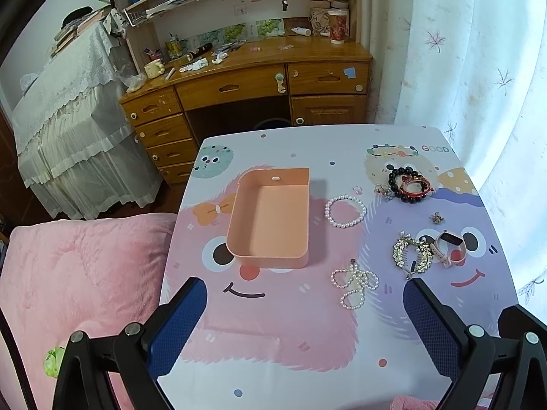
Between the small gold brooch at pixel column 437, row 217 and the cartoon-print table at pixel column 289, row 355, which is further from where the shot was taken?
the small gold brooch
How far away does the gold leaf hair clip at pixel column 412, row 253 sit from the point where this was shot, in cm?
36.2cm
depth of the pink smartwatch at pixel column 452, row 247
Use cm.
36.0cm
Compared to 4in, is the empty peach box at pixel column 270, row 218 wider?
yes
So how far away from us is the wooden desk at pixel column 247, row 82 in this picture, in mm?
825mm
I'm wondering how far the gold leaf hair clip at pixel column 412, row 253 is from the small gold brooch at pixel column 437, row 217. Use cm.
9.1cm
